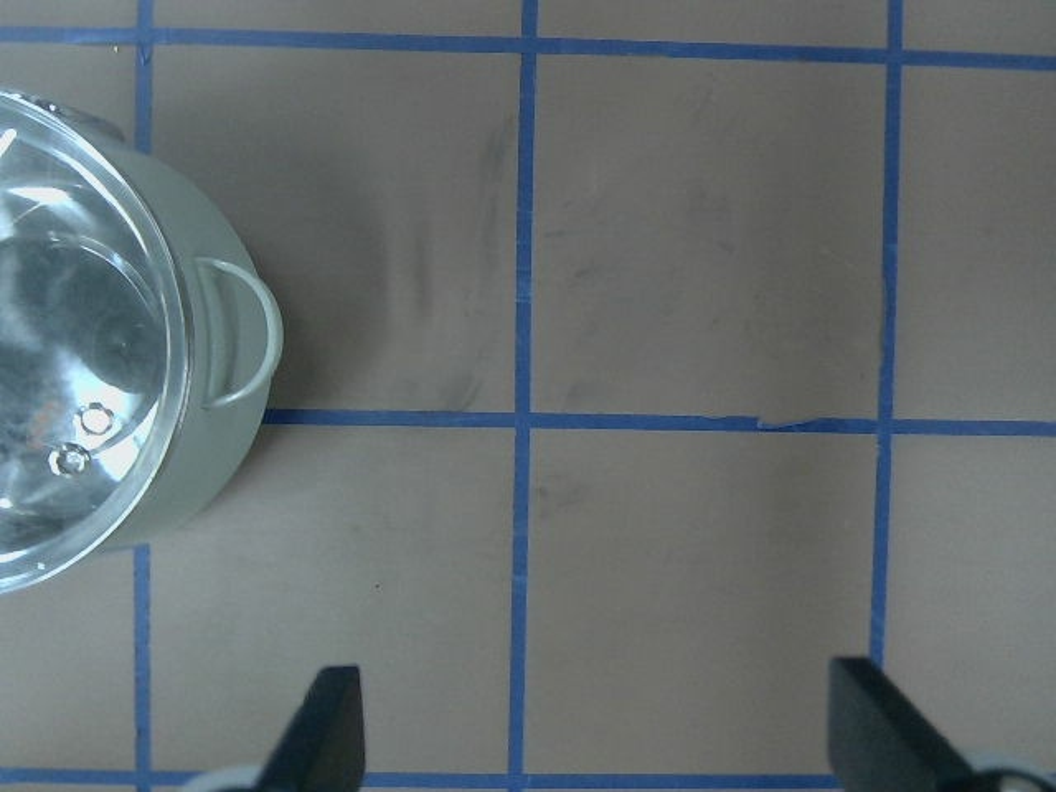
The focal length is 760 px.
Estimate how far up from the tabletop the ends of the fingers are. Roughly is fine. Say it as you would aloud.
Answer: thirty-three centimetres
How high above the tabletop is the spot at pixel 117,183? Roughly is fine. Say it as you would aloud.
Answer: thirteen centimetres
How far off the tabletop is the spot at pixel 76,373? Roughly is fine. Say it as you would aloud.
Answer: four centimetres
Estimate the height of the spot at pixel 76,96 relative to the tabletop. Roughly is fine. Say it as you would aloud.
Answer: zero centimetres
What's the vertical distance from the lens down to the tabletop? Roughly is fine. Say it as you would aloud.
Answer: forty-nine centimetres
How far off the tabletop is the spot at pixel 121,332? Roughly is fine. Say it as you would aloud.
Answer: four centimetres
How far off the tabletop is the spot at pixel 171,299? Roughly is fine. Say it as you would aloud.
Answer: fourteen centimetres
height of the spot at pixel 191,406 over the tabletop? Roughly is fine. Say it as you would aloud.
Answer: thirteen centimetres
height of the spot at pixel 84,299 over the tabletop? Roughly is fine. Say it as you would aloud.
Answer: four centimetres
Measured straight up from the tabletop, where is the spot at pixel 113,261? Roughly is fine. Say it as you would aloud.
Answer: four centimetres
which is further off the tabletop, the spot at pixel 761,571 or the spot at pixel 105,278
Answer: the spot at pixel 105,278
